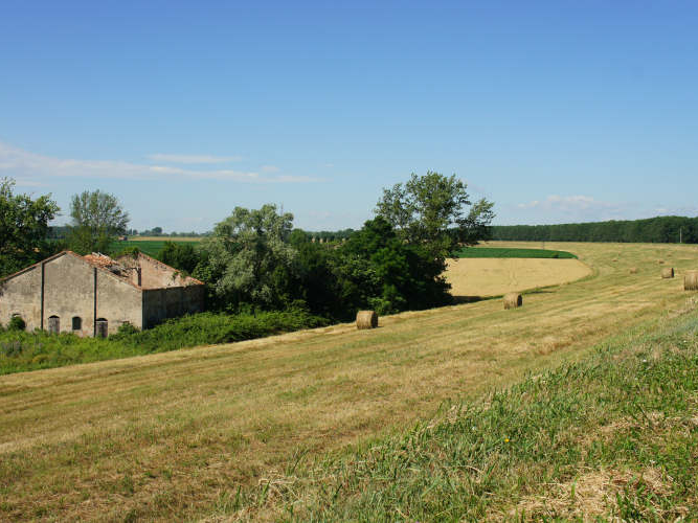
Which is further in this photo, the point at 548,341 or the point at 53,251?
the point at 53,251

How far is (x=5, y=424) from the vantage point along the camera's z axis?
13391mm

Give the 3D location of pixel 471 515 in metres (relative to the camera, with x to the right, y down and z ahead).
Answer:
(1.07, 2.22, 4.72)

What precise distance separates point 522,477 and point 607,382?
406cm

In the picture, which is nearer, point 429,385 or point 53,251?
point 429,385

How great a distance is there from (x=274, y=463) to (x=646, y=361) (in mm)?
6678

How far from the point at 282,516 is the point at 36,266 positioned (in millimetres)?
36979

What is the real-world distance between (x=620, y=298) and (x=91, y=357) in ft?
99.6

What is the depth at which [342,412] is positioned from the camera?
451 inches

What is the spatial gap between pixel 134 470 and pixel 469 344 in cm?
1324

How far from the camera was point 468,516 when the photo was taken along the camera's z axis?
15.5 ft

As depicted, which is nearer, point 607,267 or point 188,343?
point 188,343

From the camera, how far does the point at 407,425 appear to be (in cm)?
985

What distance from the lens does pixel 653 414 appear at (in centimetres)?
653

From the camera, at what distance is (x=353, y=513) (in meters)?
5.04

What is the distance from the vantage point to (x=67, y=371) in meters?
22.1

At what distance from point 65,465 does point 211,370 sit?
9.65 m

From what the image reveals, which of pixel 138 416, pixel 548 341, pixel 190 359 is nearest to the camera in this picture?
pixel 138 416

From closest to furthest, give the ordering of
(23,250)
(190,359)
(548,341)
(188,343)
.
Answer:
(548,341) → (190,359) → (188,343) → (23,250)

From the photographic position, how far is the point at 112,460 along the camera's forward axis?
935 centimetres

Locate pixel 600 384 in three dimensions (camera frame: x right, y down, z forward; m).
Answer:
(3.99, 1.95, 8.58)

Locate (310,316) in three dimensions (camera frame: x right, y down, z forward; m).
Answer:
(-2.86, 4.06, 39.65)

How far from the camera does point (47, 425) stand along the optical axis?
12721 mm
